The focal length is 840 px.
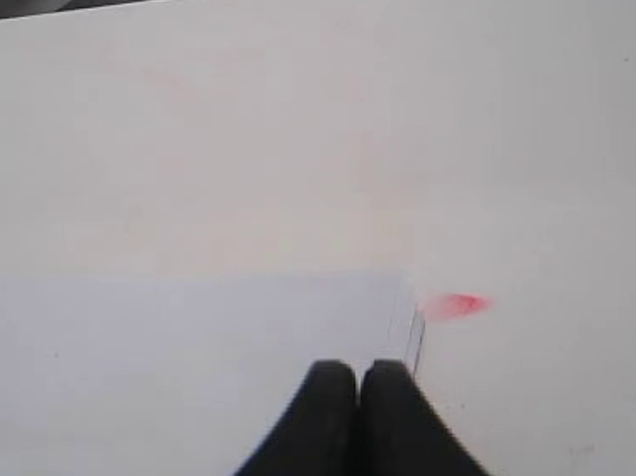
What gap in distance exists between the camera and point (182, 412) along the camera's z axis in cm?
42.6

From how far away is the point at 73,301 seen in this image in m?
0.506

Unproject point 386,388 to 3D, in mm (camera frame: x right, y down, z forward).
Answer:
(9, 19, 105)

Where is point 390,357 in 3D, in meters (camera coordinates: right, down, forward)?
(0.035, 0.057, 0.399)

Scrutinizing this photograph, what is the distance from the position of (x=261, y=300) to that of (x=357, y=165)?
0.344 feet

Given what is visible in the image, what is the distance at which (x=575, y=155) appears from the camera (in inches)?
17.69

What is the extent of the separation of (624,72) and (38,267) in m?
0.376

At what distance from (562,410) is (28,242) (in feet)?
1.194

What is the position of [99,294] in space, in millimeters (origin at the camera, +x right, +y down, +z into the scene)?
(-129, 34, 502)

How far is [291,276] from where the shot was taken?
46.1 centimetres

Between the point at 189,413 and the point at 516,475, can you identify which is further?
the point at 189,413

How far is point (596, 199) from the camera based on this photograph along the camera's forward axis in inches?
16.79

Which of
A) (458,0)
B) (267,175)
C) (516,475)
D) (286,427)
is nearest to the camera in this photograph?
(286,427)

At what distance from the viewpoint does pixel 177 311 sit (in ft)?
1.546

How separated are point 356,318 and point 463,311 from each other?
0.055 meters

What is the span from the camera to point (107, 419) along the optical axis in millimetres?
439

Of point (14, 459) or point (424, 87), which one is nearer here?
point (14, 459)

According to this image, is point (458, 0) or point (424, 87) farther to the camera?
point (458, 0)

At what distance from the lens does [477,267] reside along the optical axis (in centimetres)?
42.3

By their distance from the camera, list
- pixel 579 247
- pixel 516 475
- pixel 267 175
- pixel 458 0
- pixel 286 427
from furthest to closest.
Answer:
pixel 458 0
pixel 267 175
pixel 579 247
pixel 516 475
pixel 286 427

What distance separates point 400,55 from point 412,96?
0.046 meters

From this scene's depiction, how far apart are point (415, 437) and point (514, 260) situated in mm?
339

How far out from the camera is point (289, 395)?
410mm
